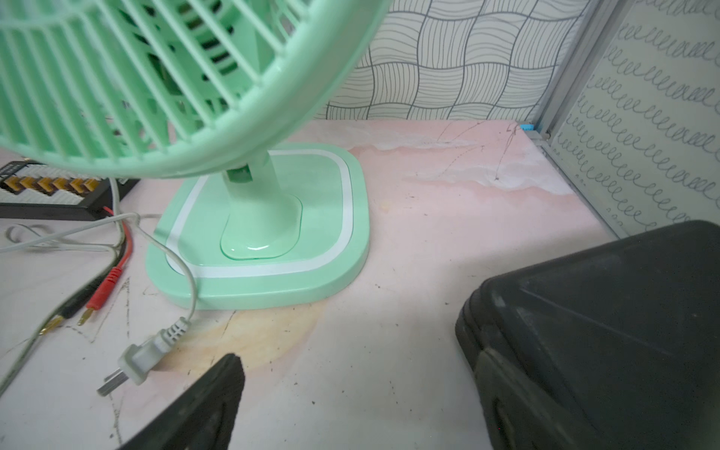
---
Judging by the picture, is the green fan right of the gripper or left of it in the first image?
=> left
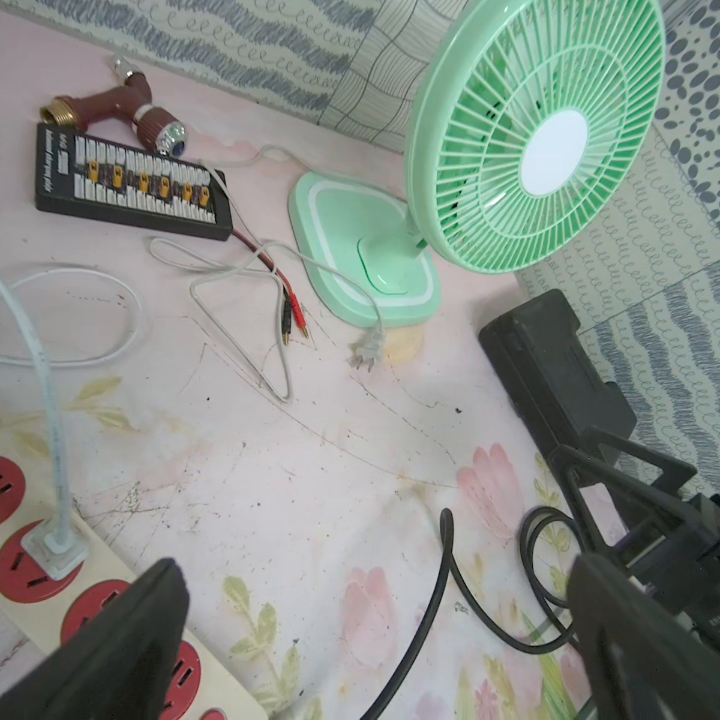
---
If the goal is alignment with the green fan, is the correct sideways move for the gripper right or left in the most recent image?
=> right
